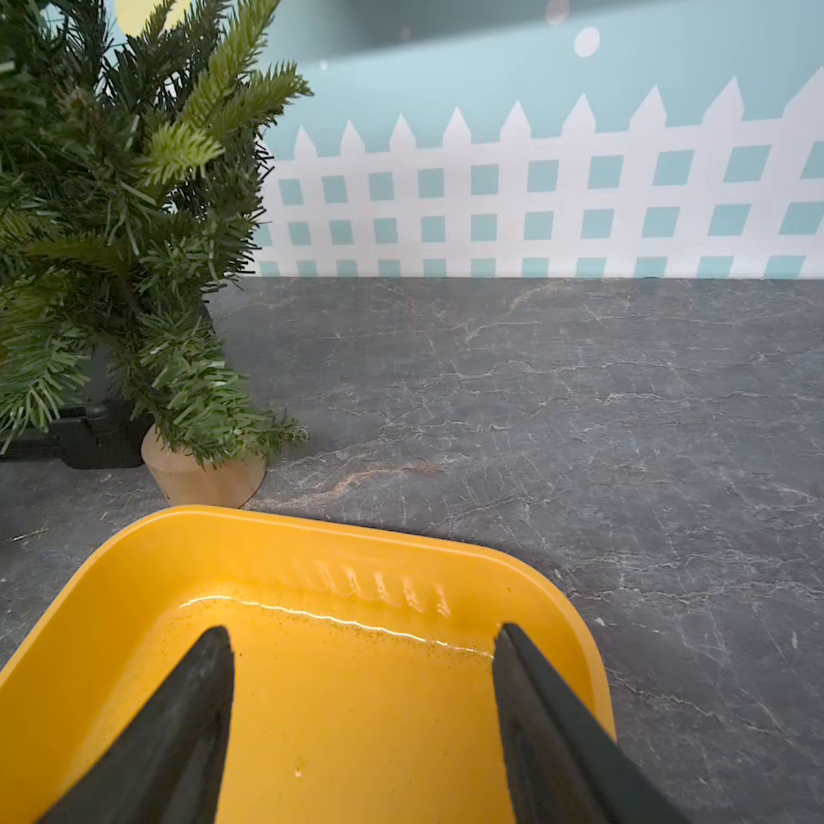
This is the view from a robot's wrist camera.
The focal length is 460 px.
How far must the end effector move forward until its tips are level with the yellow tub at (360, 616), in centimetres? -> Estimated 11.9 cm.
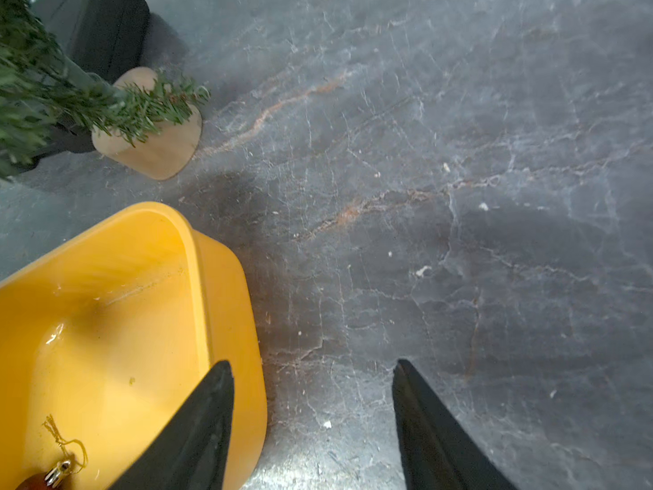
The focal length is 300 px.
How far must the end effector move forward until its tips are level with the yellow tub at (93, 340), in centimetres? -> Estimated 11.5 cm.
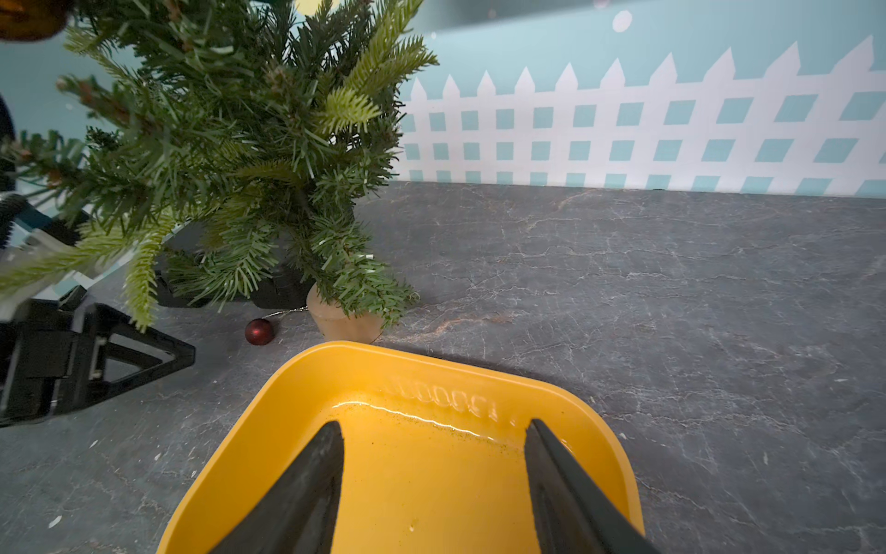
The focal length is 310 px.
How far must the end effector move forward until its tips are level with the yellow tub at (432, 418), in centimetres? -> Estimated 11.8 cm.
